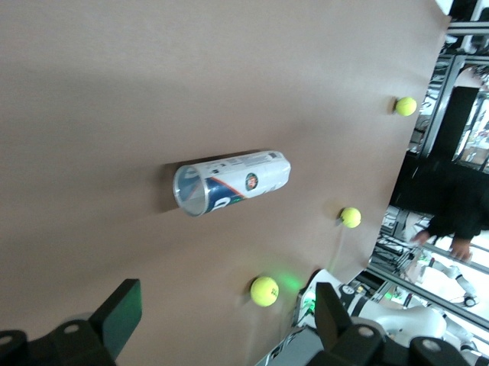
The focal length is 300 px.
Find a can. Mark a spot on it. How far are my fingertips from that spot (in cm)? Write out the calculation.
Where the fingertips would meet: pixel (228, 298), depth ≈ 16.4 cm
Can: pixel (206, 187), depth ≈ 40.8 cm
Ahead = object depth - fingertip depth = 40.8 - 16.4 = 24.4 cm
Right of the fingertips ≈ -4.5 cm
Down from the fingertips ≈ -6.1 cm
Total distance = sqrt(ahead^2 + right^2 + down^2) = sqrt(24.4^2 + (-4.5)^2 + (-6.1)^2) = 25.6 cm
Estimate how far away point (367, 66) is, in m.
0.81
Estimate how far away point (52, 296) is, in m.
0.36
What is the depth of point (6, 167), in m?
0.28
